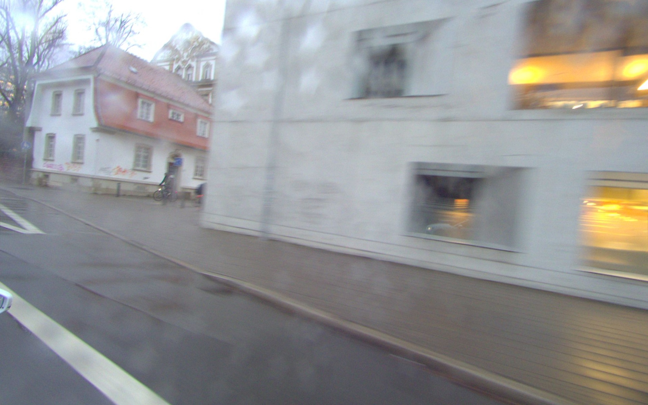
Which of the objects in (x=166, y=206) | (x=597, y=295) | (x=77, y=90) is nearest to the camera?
(x=597, y=295)

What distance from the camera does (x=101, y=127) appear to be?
71.7 ft

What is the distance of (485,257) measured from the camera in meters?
8.09

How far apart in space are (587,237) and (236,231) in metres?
9.84

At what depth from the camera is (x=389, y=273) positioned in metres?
7.76

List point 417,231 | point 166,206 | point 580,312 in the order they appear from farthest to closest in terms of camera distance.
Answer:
point 166,206, point 417,231, point 580,312

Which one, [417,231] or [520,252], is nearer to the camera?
[520,252]

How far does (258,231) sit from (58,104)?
2422 centimetres

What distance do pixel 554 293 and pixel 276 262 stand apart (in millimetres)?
6298

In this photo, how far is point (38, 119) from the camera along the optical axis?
25.9 meters

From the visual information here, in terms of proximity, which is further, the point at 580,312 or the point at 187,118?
the point at 187,118

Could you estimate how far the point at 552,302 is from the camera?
6735mm

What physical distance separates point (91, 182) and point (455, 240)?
23.7 m

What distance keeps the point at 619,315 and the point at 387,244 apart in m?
4.93

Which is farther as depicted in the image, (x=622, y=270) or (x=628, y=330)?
(x=622, y=270)

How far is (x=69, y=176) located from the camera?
23566 mm

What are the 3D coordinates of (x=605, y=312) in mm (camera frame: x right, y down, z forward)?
(5433, 1883, 6467)

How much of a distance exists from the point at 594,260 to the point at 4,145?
132ft

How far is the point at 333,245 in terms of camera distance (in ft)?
32.6

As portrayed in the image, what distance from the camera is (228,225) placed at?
38.9ft

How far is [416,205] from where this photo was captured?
9.43 meters

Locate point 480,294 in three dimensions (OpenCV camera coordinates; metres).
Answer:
(3.70, 1.91, 7.94)

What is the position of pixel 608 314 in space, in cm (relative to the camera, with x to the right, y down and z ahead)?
(532, 186, 625)
